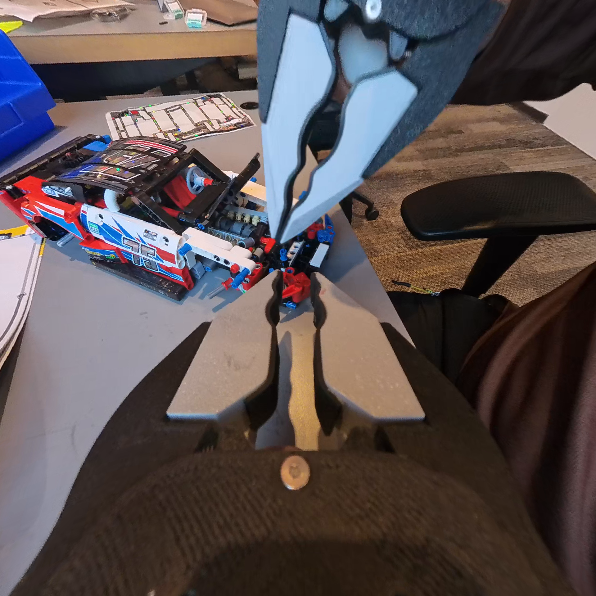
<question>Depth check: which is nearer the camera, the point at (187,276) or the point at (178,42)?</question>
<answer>the point at (187,276)</answer>
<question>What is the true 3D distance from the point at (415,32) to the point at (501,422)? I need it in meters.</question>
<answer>0.242 m</answer>
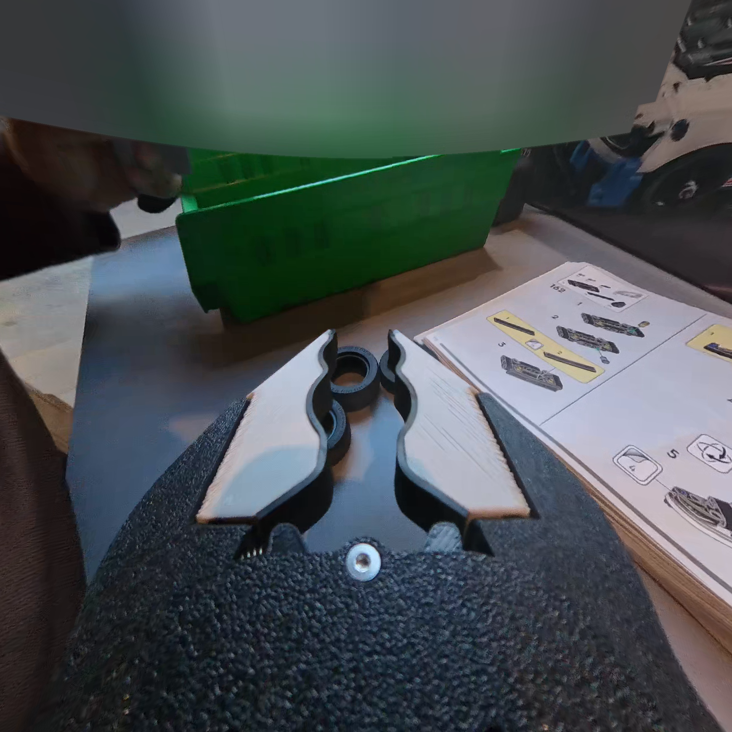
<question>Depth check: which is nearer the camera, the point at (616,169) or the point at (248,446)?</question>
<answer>the point at (248,446)</answer>
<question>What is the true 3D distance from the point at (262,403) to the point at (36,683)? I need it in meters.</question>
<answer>0.173 m</answer>
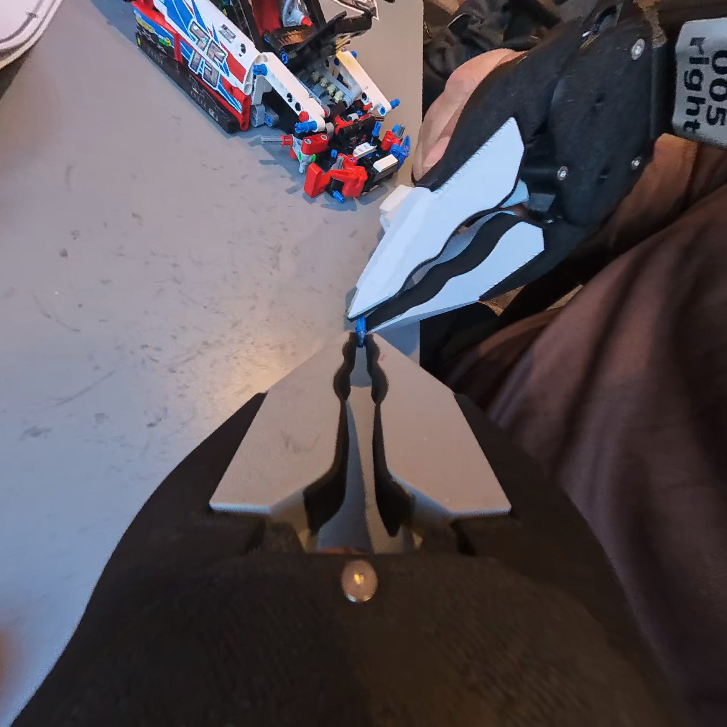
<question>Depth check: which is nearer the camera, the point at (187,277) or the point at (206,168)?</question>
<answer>the point at (187,277)</answer>
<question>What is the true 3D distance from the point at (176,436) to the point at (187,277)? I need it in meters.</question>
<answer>0.093 m</answer>
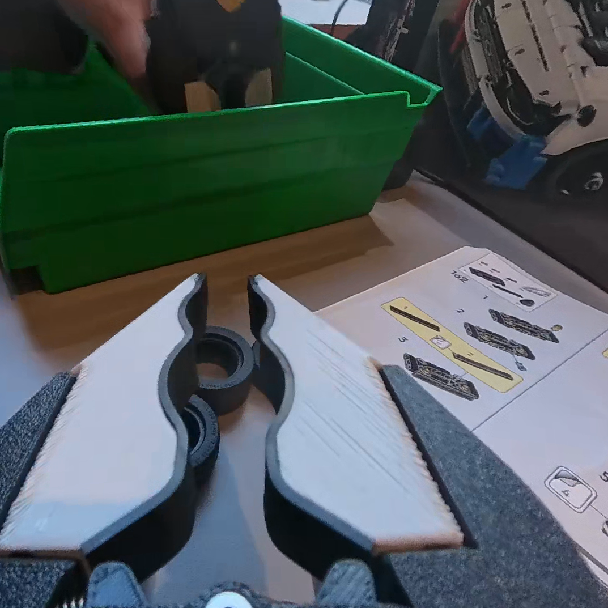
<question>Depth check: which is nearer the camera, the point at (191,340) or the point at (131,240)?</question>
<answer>the point at (191,340)</answer>
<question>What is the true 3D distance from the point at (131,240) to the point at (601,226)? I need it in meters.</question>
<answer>0.338 m</answer>
